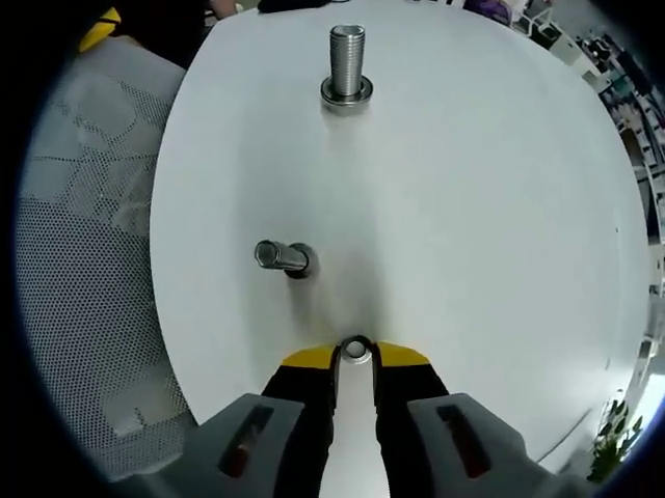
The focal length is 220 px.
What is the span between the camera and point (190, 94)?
0.138 metres

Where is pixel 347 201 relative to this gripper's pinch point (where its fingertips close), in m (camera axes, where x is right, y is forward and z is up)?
(-0.011, 0.001, 0.083)

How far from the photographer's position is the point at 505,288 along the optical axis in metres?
0.125

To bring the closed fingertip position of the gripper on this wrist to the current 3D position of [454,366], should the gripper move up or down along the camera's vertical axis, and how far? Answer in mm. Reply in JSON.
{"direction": "down", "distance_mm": 24}

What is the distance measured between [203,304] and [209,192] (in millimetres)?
77

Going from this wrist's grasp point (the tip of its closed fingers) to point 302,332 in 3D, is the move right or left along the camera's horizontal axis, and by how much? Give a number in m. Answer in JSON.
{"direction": "left", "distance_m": 0.038}

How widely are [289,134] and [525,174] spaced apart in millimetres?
195

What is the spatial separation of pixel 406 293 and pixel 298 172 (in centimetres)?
9.9

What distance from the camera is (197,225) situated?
0.125 metres

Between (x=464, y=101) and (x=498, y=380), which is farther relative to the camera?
(x=464, y=101)

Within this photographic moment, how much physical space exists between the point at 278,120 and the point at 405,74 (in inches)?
4.65

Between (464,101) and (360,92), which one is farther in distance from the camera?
(464,101)

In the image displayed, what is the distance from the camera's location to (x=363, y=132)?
0.439 feet

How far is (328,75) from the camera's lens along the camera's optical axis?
140 mm

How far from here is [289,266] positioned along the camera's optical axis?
0.275 ft

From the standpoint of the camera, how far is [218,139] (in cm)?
13.2

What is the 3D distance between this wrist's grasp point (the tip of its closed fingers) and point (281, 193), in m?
0.104

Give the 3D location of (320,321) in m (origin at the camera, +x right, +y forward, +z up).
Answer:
(-0.016, 0.121, -0.042)

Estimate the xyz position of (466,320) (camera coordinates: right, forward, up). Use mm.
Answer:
(77, 122, -47)

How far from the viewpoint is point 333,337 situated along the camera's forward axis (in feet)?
0.394

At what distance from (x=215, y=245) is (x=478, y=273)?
0.568ft

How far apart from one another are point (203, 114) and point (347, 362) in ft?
0.749

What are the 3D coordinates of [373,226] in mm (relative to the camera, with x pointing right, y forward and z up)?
(15, 127, 13)

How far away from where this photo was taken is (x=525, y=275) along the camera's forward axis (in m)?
0.126
